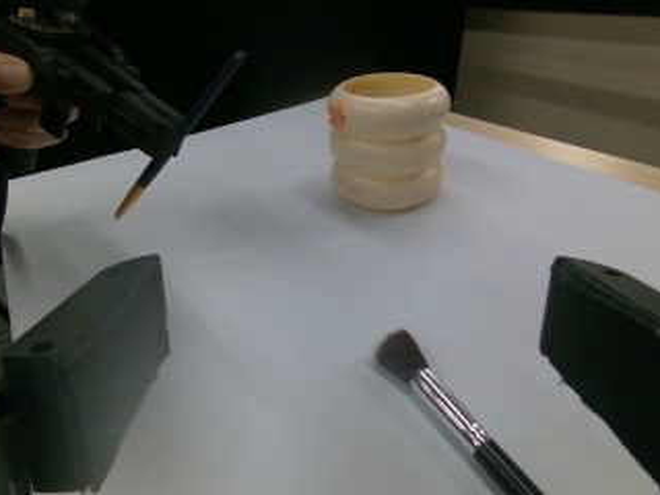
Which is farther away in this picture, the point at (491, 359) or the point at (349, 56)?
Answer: the point at (349, 56)
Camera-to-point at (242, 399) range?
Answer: around 24cm
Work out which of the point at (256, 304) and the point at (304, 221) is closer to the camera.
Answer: the point at (256, 304)
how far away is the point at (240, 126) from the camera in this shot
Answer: around 62cm
